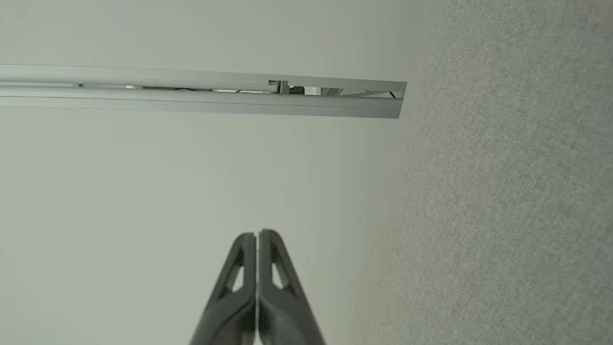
I need to know: is point column 39, row 89 nearer the camera than point column 53, row 261 is? Answer: yep
In this image, is point column 572, row 10 over 80 millimeters away from the camera? Answer: yep
How far apart, point to point, are point column 53, row 261 and point column 73, row 239? Reply in plain English. Answer: Approximately 91 millimeters.
